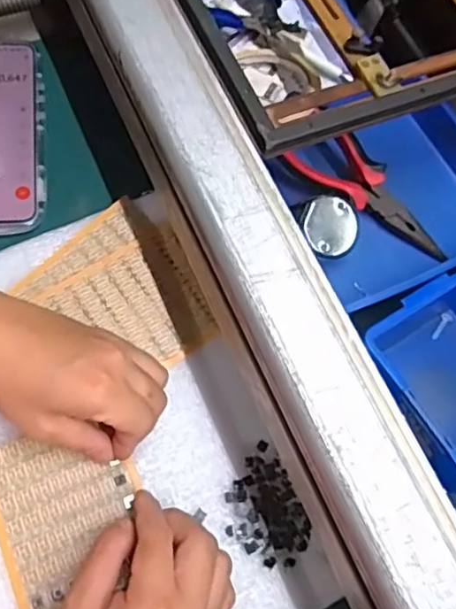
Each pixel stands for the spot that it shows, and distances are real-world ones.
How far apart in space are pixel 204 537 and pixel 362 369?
0.122 metres

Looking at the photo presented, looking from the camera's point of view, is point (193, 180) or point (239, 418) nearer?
point (193, 180)

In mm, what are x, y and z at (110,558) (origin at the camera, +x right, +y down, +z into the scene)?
(-61, 130, 322)

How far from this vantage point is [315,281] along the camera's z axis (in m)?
0.326

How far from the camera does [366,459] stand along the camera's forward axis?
29.4 centimetres

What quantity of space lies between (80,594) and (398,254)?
1.023ft

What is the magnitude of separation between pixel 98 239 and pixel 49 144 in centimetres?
9.1

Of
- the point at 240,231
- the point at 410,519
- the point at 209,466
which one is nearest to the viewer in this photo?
the point at 410,519

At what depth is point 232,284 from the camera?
31.9 centimetres

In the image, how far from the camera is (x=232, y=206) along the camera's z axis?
1.080ft

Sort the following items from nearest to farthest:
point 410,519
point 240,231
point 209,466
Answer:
1. point 410,519
2. point 240,231
3. point 209,466

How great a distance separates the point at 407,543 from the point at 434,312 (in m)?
0.214

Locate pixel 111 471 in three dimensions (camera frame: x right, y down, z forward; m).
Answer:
(-0.070, 0.099, 0.371)

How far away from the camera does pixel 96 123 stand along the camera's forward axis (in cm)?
51.3

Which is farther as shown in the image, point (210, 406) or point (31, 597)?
point (210, 406)

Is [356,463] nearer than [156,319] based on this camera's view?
Yes

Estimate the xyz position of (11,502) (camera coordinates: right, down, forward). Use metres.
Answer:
(-0.126, 0.114, 0.354)

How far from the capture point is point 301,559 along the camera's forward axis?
14.82 inches

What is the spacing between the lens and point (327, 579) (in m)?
0.376

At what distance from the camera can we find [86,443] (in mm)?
352

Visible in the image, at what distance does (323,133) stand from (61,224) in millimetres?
188

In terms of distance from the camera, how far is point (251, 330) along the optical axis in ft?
1.031

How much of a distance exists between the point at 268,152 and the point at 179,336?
0.439ft
